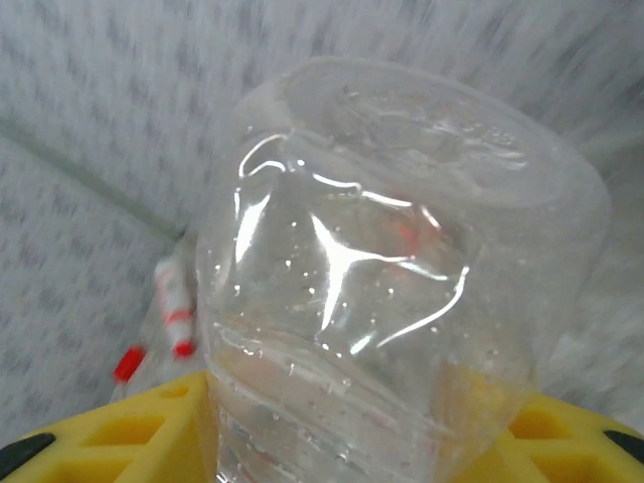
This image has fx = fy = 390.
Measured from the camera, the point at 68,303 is 757 mm away.
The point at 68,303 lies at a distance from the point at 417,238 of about 804 mm.
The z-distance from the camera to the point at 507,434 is 63 mm.
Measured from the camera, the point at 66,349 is 743 mm away.
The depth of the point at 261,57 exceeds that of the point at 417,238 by 314 mm.
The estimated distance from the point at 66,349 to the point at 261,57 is 653 mm.
